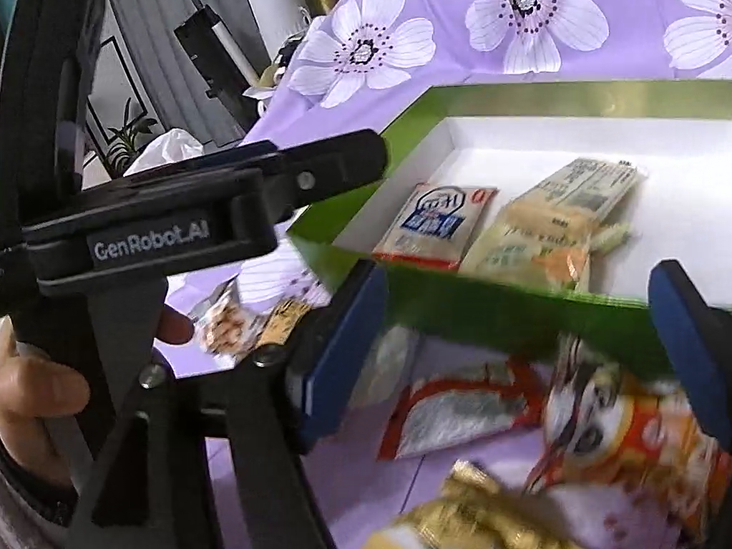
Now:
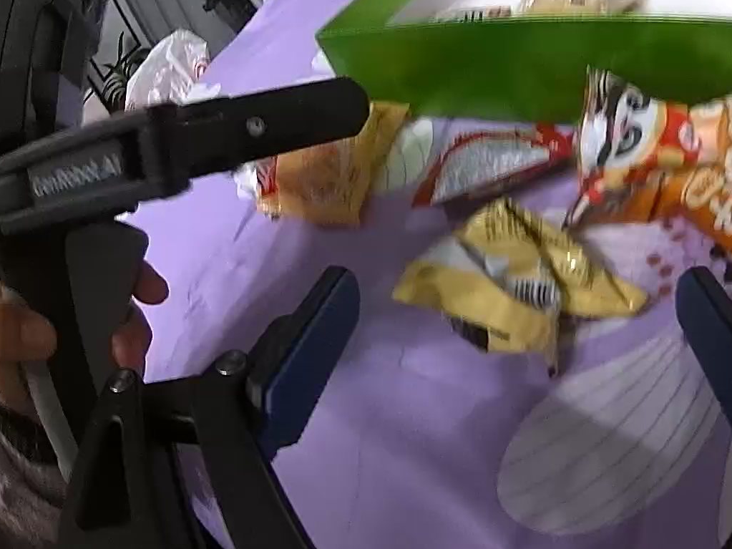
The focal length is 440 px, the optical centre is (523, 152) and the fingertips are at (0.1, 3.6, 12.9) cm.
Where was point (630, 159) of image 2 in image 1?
[589, 459]
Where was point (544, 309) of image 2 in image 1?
out of view
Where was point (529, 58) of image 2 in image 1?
[505, 304]
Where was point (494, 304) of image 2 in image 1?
out of view
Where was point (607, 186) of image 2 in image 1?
[566, 473]
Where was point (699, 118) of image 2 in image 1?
[668, 413]
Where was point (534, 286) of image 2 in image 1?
out of view
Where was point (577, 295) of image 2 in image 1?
out of view
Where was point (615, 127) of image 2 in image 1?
[581, 410]
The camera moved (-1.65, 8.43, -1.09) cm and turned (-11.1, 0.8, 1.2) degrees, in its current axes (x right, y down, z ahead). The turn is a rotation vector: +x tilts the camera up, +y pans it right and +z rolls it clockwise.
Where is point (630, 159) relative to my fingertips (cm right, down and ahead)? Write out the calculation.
In image 1: (589, 459)
Lens distortion: too large to triangulate
Depth by eye ≈ 16.6 cm
Right of the camera = (x − centre x) × depth ÷ focal length = (630 − 523) × 16.6 ÷ 440 = 4.0 cm
Down from the camera = (y − centre y) × depth ÷ focal length = (159 − 152) × 16.6 ÷ 440 = 0.3 cm
Offset = (right, down, depth) − fingertips = (4.0, 0.3, 16.6) − (0.1, 3.6, 12.9) = (3.9, -3.3, 3.7) cm
Between the fingers? no
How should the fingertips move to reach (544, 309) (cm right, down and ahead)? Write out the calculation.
In image 1: out of view, so can't triangulate
Depth by eye ≈ 14.0 cm
Right of the camera ≈ 0.7 cm
Down from the camera ≈ 5.2 cm
Offset = (right, down, depth) − fingertips = (0.7, 5.2, 14.0) − (0.1, 3.6, 12.9) = (0.6, 1.6, 1.1) cm
Between the fingers? maybe
